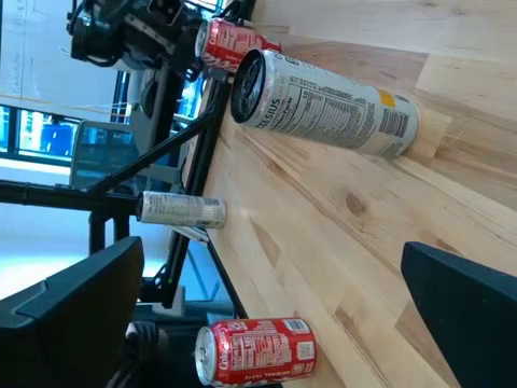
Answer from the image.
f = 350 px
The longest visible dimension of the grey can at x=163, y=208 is 0.162 m.
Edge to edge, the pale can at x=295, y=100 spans 0.054 m.
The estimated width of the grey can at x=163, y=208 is 0.058 m.
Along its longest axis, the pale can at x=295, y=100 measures 0.164 m.
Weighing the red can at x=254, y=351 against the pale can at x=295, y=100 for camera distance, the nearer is the pale can.
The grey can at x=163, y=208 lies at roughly 0.630 m from the camera.
